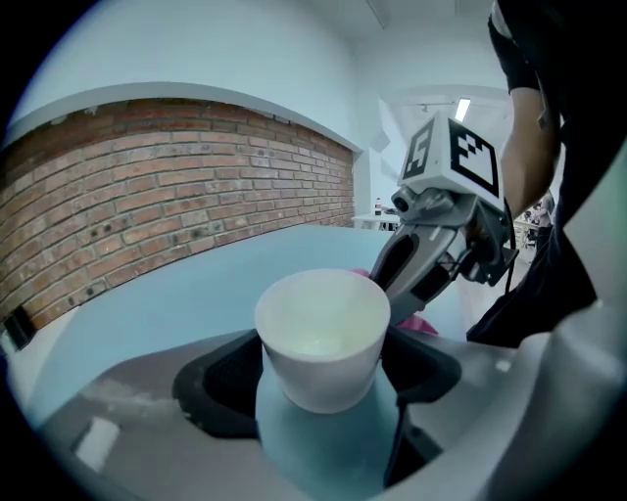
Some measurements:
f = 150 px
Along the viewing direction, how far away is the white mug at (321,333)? 8.6 cm
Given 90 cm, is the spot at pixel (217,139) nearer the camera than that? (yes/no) yes
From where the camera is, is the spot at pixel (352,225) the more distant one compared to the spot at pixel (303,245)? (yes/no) yes
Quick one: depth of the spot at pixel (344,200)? 126.1 cm
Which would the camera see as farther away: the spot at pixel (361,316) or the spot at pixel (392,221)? the spot at pixel (392,221)
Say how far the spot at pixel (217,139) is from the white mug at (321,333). 73.9 cm
